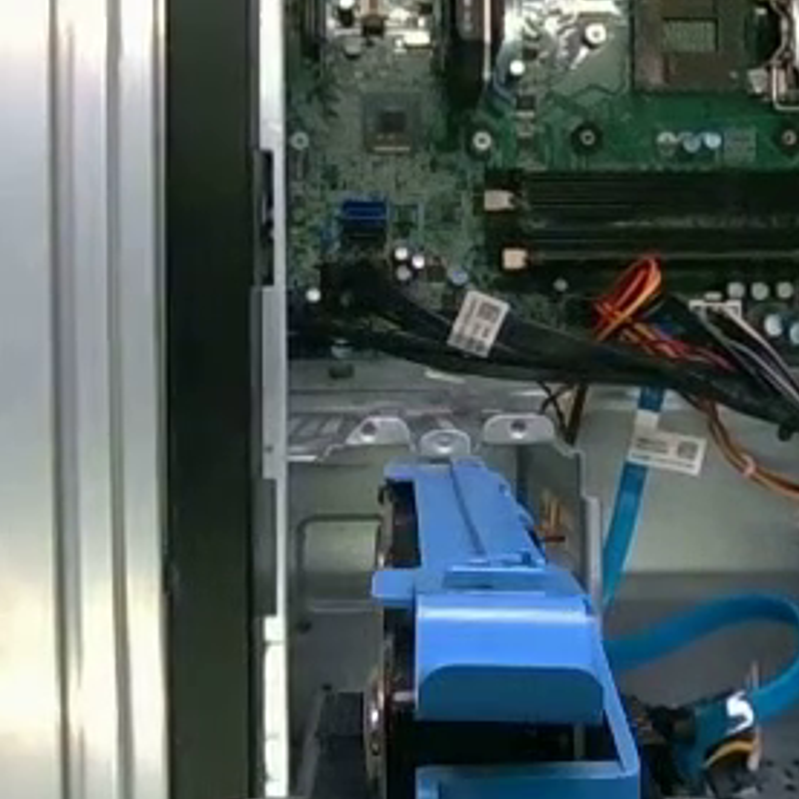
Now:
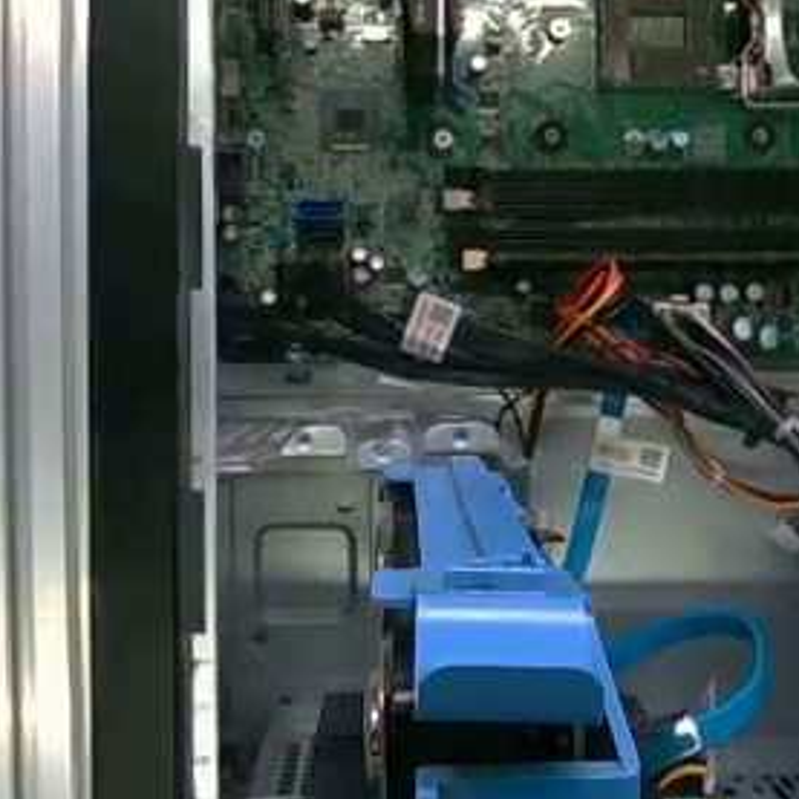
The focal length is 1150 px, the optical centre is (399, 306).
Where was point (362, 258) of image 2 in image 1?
[403, 257]
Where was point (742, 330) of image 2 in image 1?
[772, 327]
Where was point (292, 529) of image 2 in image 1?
[335, 520]
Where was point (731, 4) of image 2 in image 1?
[761, 9]
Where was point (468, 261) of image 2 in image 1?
[509, 260]
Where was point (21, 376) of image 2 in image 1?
[69, 372]
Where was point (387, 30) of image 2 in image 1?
[428, 35]
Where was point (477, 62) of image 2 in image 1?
[515, 66]
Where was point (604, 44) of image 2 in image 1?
[637, 49]
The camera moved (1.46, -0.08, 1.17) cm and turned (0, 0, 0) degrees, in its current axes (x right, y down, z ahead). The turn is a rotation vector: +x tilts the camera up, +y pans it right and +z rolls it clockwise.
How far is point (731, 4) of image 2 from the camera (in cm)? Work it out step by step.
Match in image 1: (761, 9)
Lens distortion: small
Without the rotation = (761, 9) rotated by (0, 0, 0) degrees = (761, 9)
Parallax in x = 761 - 731 = 30 px
Pixels from centre = 761 - 399 = 362 px
Depth = (focal length · move right - pixels from centre · move ahead) / parallax = (1150 · 1.46 - 362 · 1.17) / 30 = (1679 - 423.54) / 30 = 1255.46 / 30 = 41.8 cm
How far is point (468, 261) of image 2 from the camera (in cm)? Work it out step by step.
Match in image 1: (509, 260)
Lens distortion: small
Without the rotation = (509, 260) rotated by (0, 0, 0) degrees = (509, 260)
Parallax in x = 509 - 468 = 41 px
Pixels from centre = 509 - 399 = 110 px
Depth = (focal length · move right - pixels from centre · move ahead) / parallax = (1150 · 1.46 - 110 · 1.17) / 41 = (1679 - 128.7) / 41 = 1550.3 / 41 = 37.8 cm
